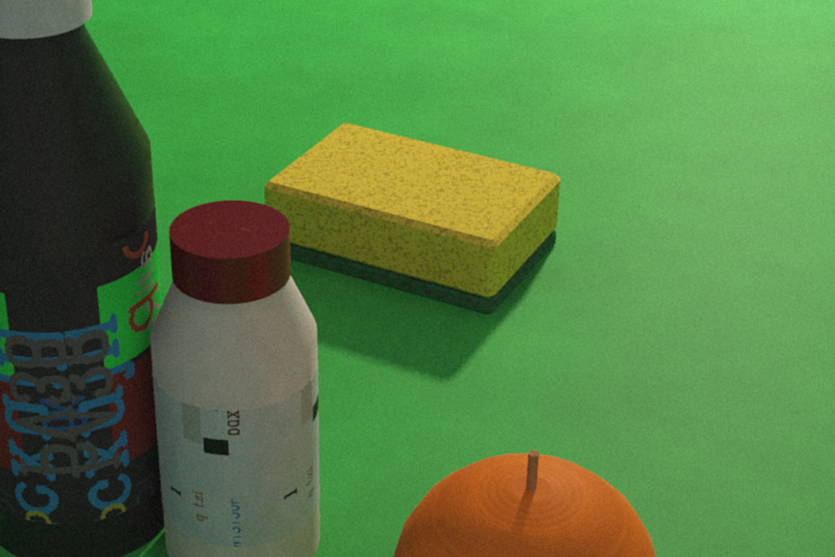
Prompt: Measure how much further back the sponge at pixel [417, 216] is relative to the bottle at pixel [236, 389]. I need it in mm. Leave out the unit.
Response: 155

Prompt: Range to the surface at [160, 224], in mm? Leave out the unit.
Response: 611

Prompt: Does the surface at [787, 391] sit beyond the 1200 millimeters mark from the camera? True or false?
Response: False

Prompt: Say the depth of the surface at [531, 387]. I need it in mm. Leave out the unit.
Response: 524

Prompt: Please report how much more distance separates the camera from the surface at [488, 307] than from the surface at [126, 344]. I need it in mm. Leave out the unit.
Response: 140

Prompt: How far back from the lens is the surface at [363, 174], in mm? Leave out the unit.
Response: 586

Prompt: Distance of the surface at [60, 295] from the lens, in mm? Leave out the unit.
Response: 402

